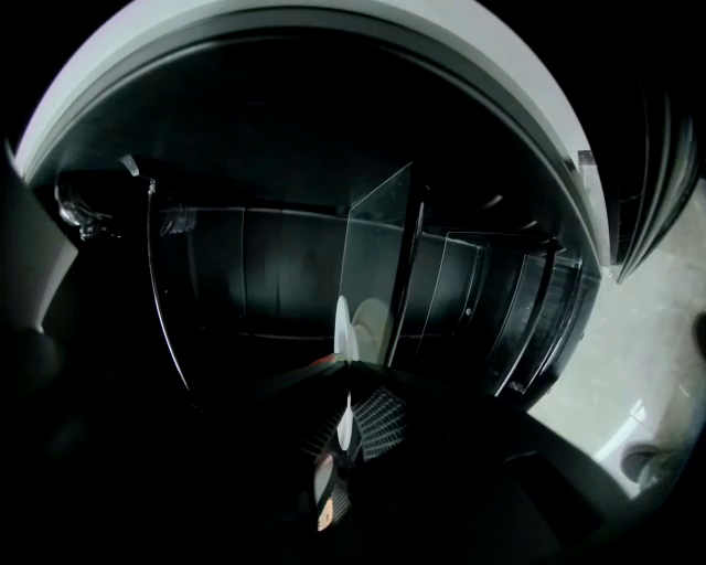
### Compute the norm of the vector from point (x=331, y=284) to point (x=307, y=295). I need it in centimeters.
5.7 centimeters.

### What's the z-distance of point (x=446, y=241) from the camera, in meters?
0.381 meters.

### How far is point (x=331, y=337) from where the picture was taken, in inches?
15.0 inches.

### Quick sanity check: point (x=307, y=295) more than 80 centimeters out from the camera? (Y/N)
N.

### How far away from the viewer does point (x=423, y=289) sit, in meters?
0.402 meters.

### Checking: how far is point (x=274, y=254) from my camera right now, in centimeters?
30.9 centimeters.

